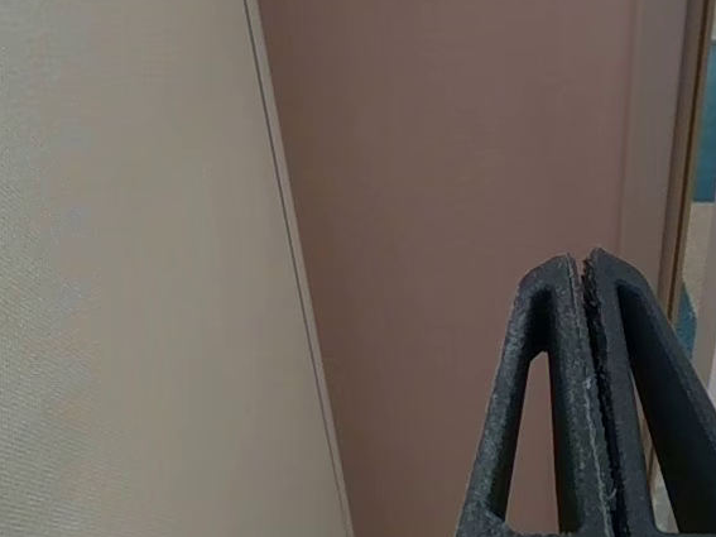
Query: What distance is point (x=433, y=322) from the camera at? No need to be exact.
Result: 69 cm
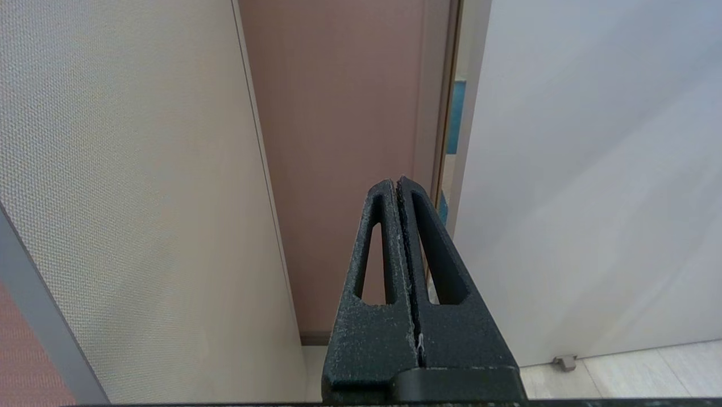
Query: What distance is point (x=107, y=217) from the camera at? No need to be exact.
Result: 23 cm
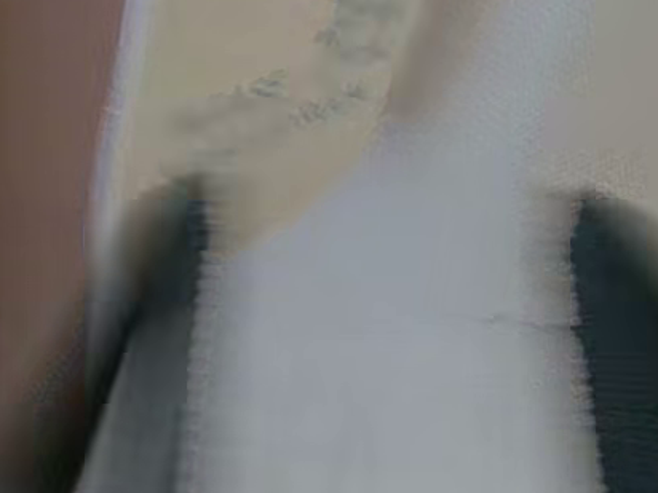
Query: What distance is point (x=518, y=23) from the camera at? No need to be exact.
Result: 22 cm
